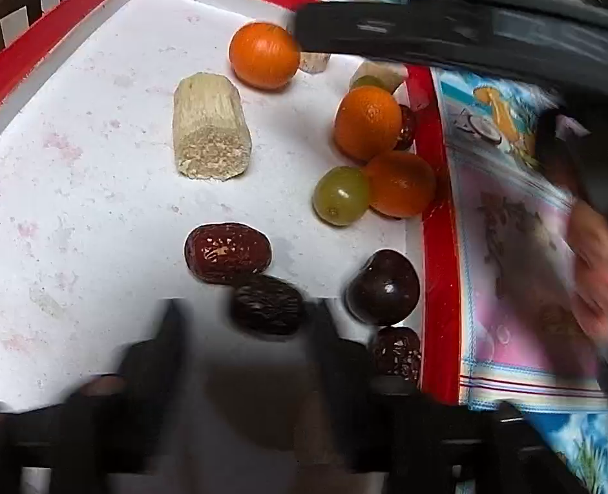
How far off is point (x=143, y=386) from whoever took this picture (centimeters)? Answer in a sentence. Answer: Point (x=143, y=386) is at a depth of 7.9 cm.
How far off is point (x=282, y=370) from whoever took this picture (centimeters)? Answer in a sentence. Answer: Point (x=282, y=370) is at a depth of 13.4 cm.
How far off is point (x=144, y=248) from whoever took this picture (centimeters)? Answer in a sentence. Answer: Point (x=144, y=248) is at a depth of 13.6 cm.
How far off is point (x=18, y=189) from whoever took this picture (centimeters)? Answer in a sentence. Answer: Point (x=18, y=189) is at a depth of 12.6 cm.
